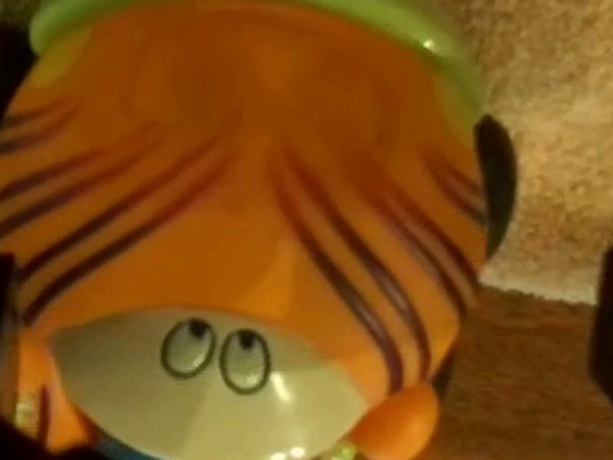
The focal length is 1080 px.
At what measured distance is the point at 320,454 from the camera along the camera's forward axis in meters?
0.176

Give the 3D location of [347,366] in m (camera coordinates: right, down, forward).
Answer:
(0.005, 0.019, 0.155)

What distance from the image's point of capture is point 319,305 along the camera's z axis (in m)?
0.150

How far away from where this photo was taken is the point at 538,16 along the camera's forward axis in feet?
0.623

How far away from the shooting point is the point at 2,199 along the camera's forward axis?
0.153m

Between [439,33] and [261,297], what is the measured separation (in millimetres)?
51

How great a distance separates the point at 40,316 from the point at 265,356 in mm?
32

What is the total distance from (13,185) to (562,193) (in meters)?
0.106

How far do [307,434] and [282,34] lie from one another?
57 mm

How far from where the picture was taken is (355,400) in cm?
15.8

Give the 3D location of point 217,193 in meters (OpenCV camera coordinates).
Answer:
(-0.012, -0.005, 0.146)

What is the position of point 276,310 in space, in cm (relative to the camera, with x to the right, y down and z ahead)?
(-0.4, 1.1, 14.8)

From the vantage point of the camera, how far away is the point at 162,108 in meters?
0.148

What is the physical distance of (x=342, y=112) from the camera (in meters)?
0.153

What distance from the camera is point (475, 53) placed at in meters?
0.193

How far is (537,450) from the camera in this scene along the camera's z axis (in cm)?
26.5

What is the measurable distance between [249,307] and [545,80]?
0.258 feet

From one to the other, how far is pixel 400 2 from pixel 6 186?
64 mm
